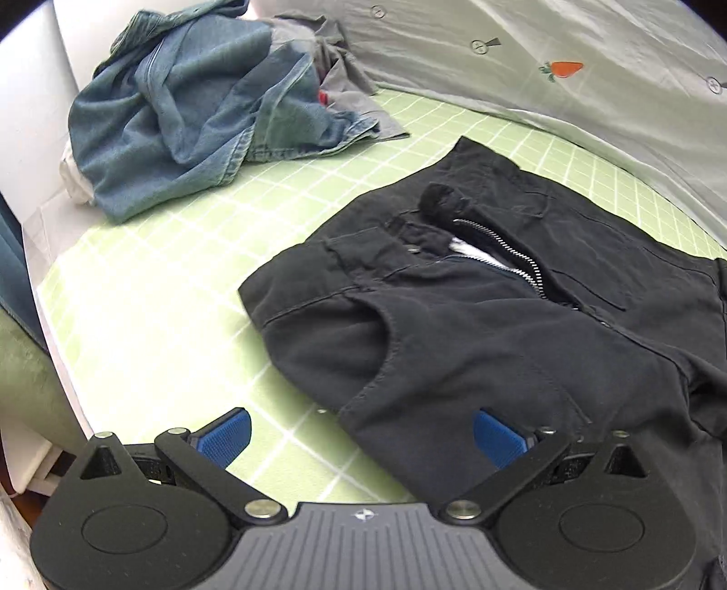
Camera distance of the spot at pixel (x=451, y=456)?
Depth: 161mm.
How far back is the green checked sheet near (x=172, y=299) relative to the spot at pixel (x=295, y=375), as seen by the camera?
Estimated 67mm.
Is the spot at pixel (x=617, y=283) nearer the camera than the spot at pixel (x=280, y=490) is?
No.
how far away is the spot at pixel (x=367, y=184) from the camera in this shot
324mm from the camera.
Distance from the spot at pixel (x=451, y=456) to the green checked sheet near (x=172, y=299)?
Straight line: 240mm.
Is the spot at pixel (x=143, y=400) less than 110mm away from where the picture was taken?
No.
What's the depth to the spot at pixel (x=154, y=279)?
Its depth is about 264mm.
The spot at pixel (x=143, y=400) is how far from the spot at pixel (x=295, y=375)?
123mm
